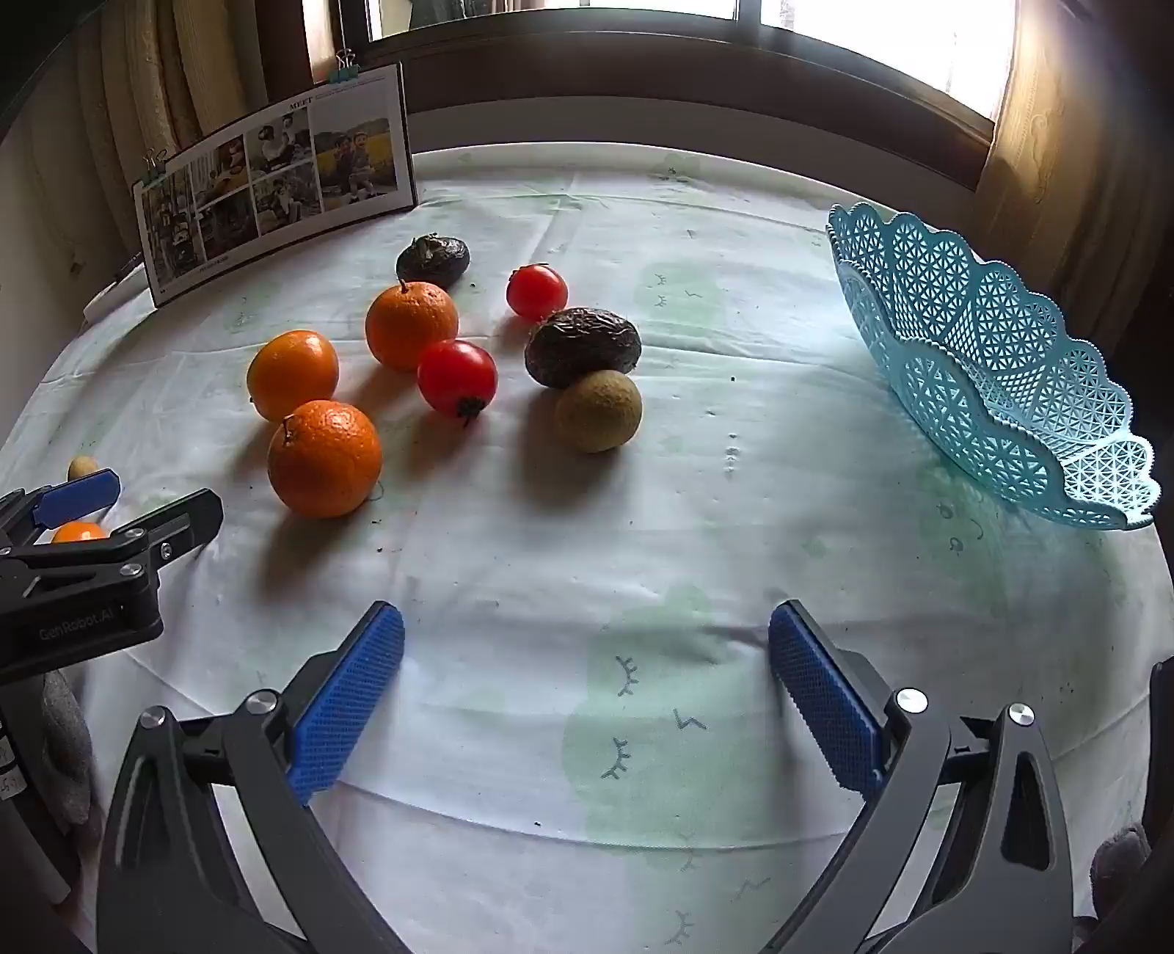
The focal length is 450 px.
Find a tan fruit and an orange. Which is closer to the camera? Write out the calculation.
Tan fruit: pixel (596, 412), depth ≈ 13.6 cm
Orange: pixel (323, 452), depth ≈ 11.6 cm
Depths: 11.6 < 13.6
Answer: orange
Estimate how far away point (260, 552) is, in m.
0.127
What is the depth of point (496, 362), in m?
0.179
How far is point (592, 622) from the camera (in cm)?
11.5
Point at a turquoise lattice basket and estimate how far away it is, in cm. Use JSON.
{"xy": [919, 310], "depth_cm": 19.5}
